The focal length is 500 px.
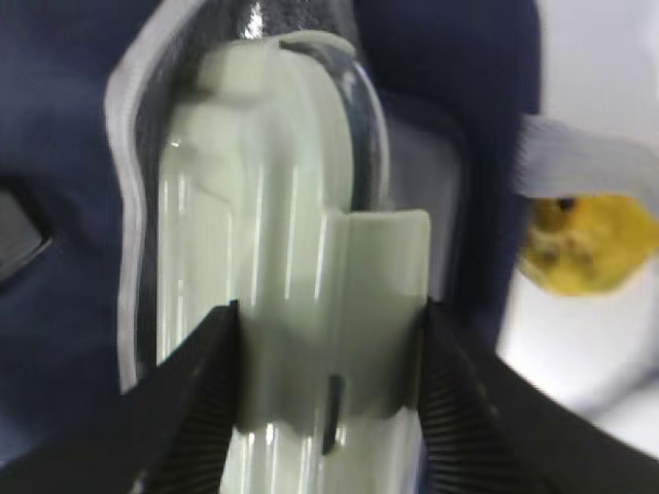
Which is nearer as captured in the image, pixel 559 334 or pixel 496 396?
pixel 496 396

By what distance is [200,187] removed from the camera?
13.0 centimetres

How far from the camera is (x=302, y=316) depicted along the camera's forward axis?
10.0 cm

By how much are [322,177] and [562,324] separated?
245 millimetres

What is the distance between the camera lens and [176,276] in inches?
5.67

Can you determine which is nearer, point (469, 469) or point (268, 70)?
point (469, 469)

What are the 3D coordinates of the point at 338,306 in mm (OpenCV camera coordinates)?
(1, 15, 97)

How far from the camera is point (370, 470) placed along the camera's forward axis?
108 mm

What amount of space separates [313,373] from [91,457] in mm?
45

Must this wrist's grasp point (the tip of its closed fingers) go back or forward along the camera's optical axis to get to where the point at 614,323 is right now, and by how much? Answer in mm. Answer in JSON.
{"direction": "forward", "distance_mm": 149}

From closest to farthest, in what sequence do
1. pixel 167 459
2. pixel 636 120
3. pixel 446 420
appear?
1. pixel 167 459
2. pixel 446 420
3. pixel 636 120

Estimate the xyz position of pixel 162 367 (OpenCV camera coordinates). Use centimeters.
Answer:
(-2.9, 2.4, 8.7)

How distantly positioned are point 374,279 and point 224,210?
4.3 cm

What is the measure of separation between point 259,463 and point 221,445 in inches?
0.72

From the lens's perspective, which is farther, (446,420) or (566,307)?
(566,307)

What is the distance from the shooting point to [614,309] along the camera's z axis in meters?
0.270

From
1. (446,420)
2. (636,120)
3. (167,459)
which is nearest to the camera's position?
(167,459)

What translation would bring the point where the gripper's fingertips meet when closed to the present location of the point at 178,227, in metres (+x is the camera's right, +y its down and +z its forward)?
(-0.042, -0.026, 0.021)

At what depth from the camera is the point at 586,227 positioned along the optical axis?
0.220 m

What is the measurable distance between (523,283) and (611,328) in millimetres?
53

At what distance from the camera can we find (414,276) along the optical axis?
10.3 centimetres

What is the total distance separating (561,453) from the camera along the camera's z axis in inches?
2.50

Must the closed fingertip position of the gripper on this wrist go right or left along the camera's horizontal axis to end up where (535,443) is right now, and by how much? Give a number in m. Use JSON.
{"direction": "right", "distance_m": 0.028}

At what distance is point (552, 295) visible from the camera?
0.295m

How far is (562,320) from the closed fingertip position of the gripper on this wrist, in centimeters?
21.7

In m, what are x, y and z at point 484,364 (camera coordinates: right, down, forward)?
(0.027, 0.024, 0.088)

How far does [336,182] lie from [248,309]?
0.034 meters
